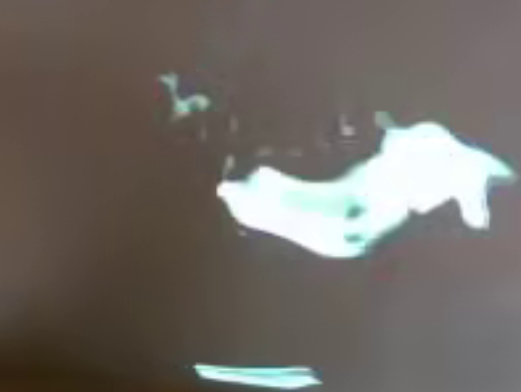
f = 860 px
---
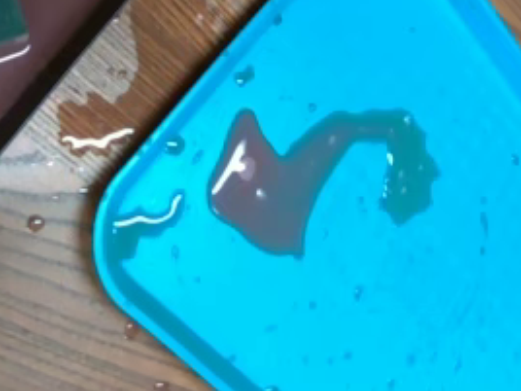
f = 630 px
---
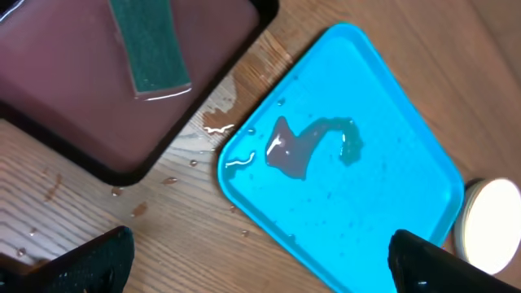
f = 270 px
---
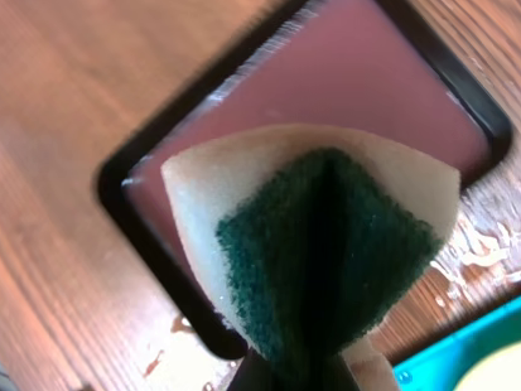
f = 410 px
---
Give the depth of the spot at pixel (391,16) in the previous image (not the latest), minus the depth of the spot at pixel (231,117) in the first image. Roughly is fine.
32 centimeters
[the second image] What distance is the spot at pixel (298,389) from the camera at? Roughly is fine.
Approx. 38 centimeters
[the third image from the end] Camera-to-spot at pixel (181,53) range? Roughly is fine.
Approx. 34 centimeters
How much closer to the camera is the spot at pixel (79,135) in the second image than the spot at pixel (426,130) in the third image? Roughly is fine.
13 centimeters
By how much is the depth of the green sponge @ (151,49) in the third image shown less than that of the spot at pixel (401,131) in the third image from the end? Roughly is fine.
15 centimeters
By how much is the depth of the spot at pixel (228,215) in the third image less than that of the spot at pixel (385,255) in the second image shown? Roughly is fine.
8 centimeters
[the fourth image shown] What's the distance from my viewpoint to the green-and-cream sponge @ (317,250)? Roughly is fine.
Approx. 7 centimeters
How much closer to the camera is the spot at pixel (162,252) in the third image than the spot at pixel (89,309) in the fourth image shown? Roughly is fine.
9 centimeters
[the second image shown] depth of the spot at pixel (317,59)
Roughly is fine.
Approx. 37 centimeters
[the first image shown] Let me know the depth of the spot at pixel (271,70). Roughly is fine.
Approx. 11 centimeters
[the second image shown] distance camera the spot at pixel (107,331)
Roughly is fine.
Approx. 32 centimeters
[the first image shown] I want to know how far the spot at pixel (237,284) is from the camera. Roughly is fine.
Approx. 12 centimeters
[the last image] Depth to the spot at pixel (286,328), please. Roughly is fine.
Approx. 7 centimeters
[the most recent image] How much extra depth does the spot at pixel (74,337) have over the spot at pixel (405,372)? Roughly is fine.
Approx. 8 centimeters
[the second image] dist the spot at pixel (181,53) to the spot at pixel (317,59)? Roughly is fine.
Approx. 9 centimeters
